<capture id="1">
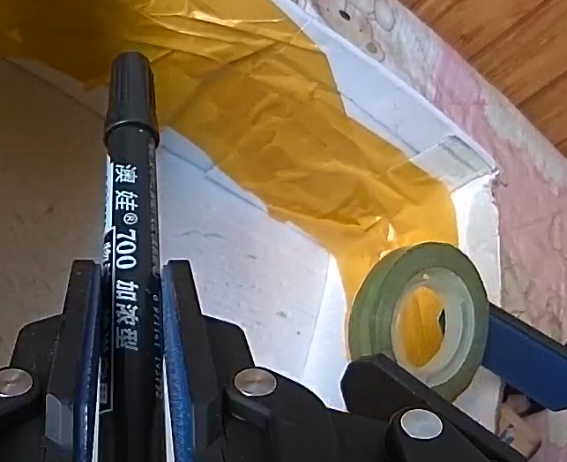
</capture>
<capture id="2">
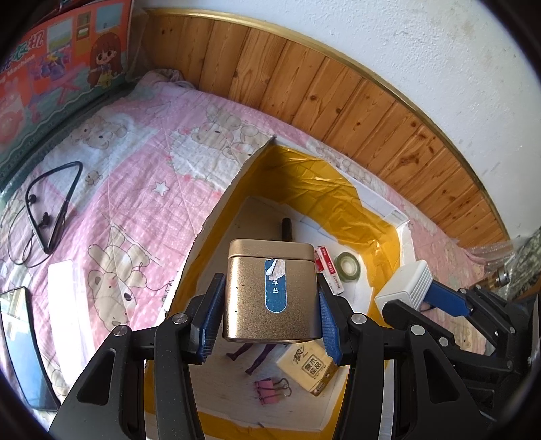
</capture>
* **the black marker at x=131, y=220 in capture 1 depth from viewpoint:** 12.0 cm
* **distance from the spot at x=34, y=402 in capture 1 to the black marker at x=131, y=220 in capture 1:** 5.6 cm
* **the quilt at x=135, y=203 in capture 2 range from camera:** 24.6 cm
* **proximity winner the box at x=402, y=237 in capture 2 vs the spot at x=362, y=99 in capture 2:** the box at x=402, y=237 in capture 2
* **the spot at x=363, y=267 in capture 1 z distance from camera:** 28.4 cm
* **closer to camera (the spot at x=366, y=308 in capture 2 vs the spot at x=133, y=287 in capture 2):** the spot at x=133, y=287 in capture 2
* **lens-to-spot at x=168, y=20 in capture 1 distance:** 19.6 cm
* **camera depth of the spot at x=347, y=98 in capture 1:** 21.6 cm
